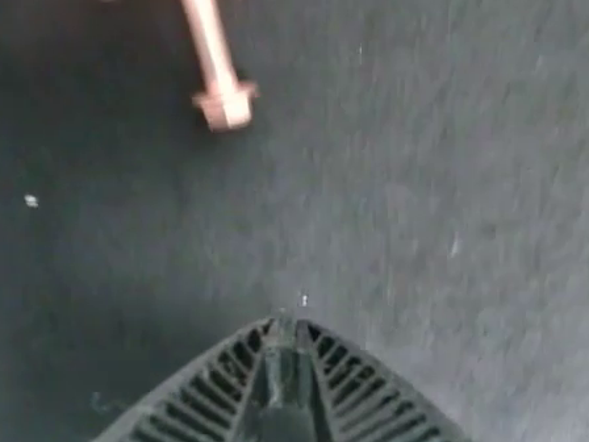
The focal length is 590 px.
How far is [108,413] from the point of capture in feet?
0.660

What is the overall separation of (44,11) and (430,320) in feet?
0.521

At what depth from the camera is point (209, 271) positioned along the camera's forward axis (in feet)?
0.645

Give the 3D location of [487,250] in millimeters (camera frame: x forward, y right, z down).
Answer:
(190, 63, 10)

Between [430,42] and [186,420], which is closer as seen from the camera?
[186,420]

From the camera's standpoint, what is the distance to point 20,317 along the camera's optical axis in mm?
201

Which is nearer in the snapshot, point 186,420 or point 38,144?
point 186,420

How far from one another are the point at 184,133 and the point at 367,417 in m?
0.124

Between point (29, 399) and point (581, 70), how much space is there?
210 mm

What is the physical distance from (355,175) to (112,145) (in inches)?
3.12

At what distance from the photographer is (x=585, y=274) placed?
187 mm

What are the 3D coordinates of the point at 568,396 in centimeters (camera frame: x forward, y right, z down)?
(19.0, 9.1, 5.8)

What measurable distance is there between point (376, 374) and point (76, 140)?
0.134 m

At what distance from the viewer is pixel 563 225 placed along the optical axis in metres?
0.188

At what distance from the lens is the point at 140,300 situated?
19.9 cm

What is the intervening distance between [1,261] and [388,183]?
0.129m

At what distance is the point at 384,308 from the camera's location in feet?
0.633

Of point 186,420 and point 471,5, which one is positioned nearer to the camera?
point 186,420

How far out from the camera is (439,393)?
19.4 cm

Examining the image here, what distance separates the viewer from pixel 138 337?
19.9cm

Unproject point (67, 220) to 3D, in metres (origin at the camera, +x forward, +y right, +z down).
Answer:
(0.199, -0.074, 0.000)
